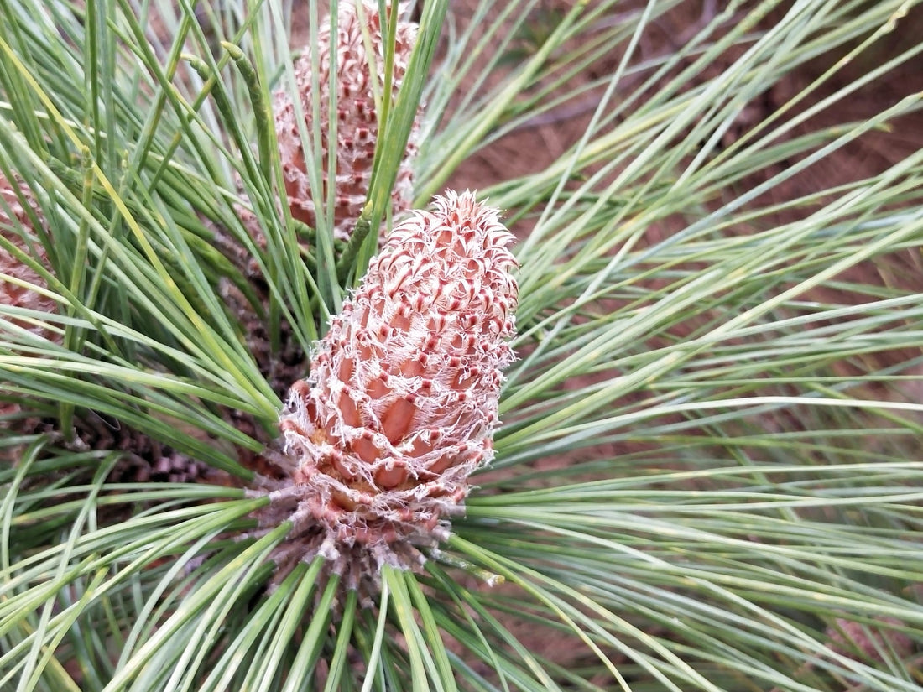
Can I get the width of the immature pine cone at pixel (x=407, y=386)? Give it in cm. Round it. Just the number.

3

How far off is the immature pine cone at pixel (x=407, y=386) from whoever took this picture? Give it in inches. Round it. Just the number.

7

